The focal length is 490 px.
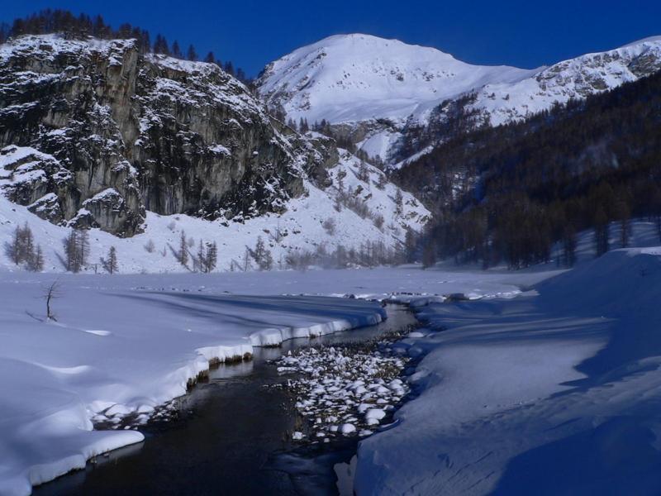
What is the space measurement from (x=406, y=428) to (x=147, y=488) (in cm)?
613

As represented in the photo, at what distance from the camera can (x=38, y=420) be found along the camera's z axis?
11.9m

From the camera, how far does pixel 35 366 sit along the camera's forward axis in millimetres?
15922

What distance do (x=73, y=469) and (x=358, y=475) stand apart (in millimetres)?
6497

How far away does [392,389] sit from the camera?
1731cm

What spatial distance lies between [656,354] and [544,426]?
688 centimetres

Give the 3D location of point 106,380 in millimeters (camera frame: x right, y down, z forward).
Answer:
(-7443, 4416, 16234)

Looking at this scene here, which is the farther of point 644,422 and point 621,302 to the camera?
point 621,302

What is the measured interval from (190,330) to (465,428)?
19173mm

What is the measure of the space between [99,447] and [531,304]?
36240mm

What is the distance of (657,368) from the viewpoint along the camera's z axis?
11508 millimetres

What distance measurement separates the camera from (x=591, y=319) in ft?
82.9

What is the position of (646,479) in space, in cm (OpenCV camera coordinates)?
(399, 293, 616)

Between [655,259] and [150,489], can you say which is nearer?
[150,489]

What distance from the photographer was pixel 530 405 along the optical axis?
11.3 meters

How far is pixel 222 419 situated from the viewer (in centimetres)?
1536

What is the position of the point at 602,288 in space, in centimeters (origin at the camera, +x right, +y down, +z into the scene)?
(1881, 277, 3369)

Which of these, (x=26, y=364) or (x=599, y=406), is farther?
(x=26, y=364)

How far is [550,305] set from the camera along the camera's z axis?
122ft

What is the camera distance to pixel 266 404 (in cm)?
1683

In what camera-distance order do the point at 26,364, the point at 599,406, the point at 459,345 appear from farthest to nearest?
the point at 459,345
the point at 26,364
the point at 599,406

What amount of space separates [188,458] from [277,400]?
520 cm

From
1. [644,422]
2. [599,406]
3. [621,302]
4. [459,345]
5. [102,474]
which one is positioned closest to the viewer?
[644,422]
